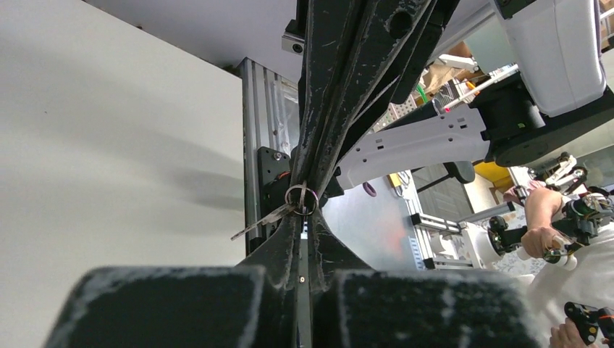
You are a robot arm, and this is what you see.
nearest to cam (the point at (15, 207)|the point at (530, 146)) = point at (15, 207)
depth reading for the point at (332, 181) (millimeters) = 421
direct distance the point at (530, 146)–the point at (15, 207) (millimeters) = 551
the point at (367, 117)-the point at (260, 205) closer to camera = point at (367, 117)
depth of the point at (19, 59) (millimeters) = 360
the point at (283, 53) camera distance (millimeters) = 649
